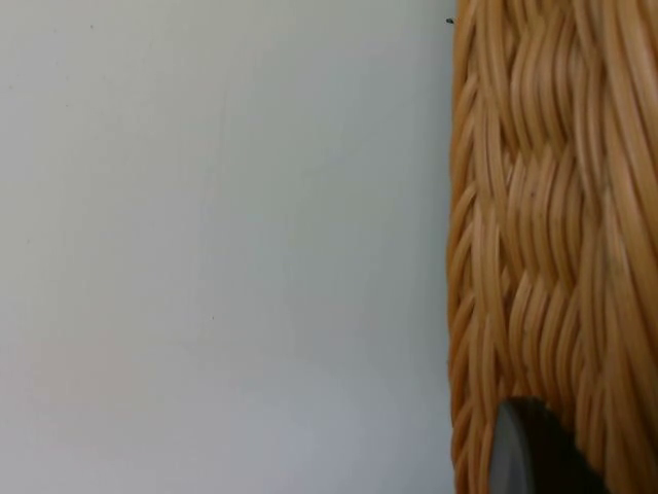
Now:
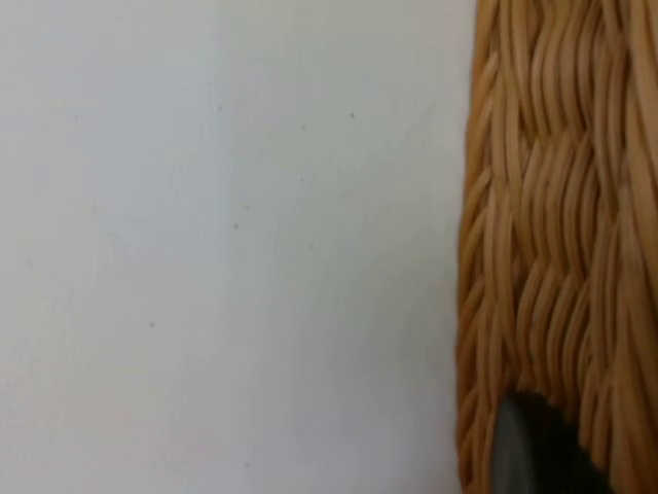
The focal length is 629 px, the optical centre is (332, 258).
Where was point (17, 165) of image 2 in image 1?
out of view
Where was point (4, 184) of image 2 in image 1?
out of view
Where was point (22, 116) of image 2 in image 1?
out of view
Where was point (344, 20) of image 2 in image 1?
out of view
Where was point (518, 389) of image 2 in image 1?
moved
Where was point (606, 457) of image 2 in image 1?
on the gripper
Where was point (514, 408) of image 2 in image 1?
on the gripper
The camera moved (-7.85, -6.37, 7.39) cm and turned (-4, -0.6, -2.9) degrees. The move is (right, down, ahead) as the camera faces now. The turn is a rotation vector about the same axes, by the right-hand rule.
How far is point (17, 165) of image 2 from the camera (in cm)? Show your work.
Match in image 1: out of view, so can't triangulate
Estimated depth ≈ 10.7 cm
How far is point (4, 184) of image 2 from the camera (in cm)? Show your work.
Match in image 1: out of view, so can't triangulate
Estimated depth ≈ 10.7 cm
